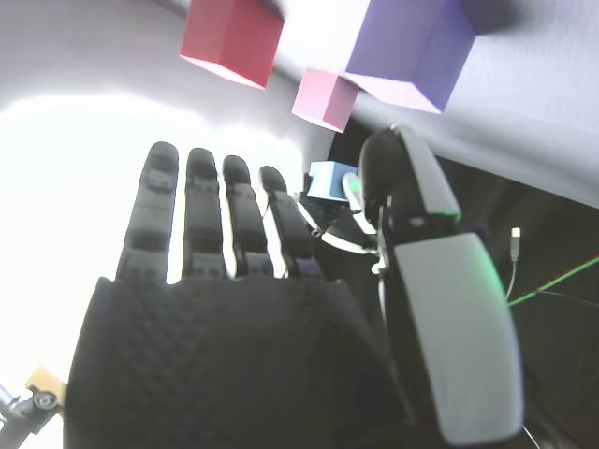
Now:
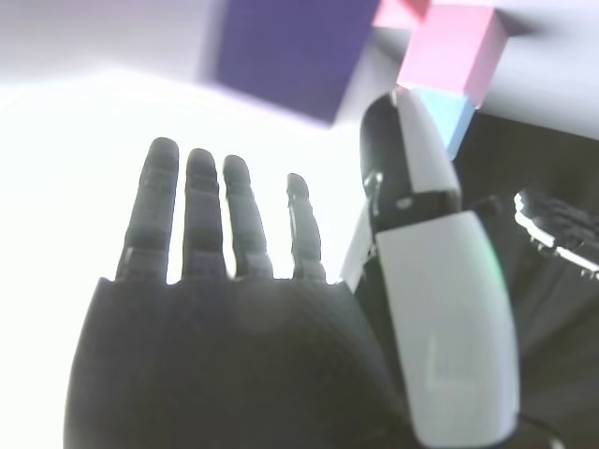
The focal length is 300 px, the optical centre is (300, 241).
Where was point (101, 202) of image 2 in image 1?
[95, 173]
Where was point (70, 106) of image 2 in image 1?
[85, 111]
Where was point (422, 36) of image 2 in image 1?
[302, 88]
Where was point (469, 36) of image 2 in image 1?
[324, 89]
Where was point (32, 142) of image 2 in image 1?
[59, 130]
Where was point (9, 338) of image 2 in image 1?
[19, 259]
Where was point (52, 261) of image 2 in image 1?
[58, 208]
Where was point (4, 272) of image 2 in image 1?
[26, 210]
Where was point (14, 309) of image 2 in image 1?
[27, 237]
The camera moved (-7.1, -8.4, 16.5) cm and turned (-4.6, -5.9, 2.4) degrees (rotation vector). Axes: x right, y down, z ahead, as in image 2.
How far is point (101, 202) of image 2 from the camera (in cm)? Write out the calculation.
In image 1: (95, 173)
Lens distortion: too large to triangulate
Depth by eye ≈ 26.3 cm
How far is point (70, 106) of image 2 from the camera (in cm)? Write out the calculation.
In image 1: (85, 111)
Lens distortion: too large to triangulate
Depth by eye ≈ 21.9 cm
